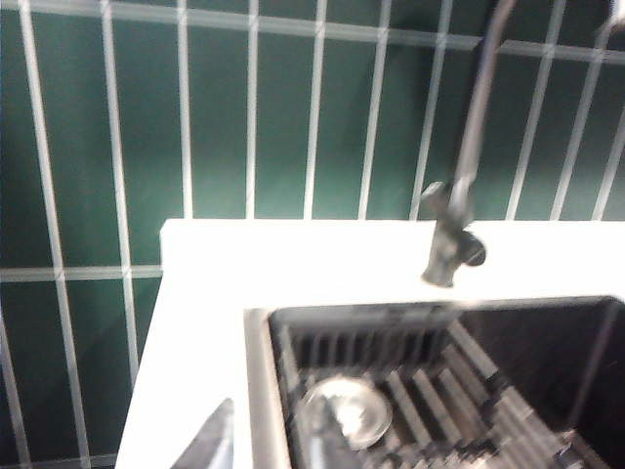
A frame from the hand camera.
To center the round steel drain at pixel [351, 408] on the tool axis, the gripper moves 0.036 meters right and 0.272 meters down.
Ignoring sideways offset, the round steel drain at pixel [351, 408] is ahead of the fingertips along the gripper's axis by 0.228 meters.
